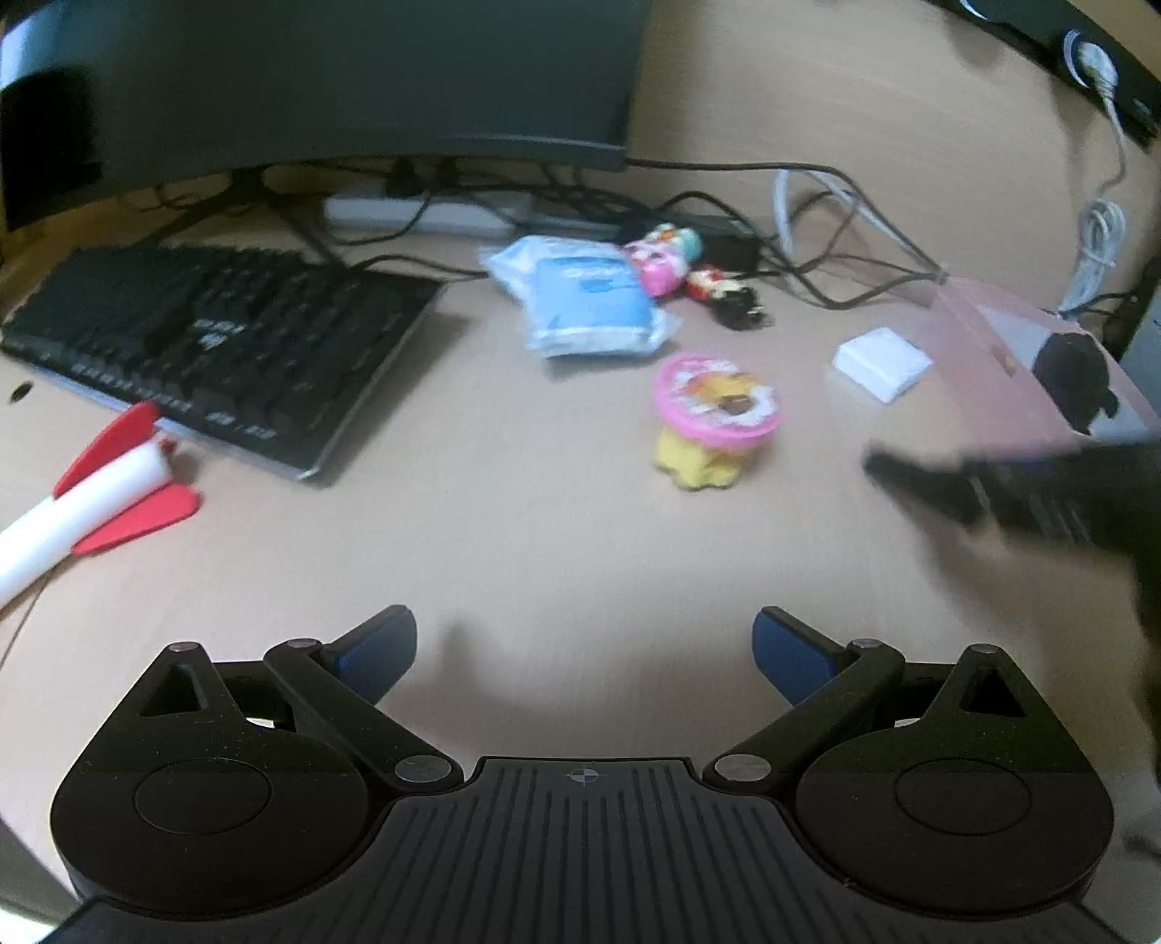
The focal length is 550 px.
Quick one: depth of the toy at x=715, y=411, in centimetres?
22.0cm from the camera.
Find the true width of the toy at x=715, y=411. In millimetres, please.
Approximately 50mm.
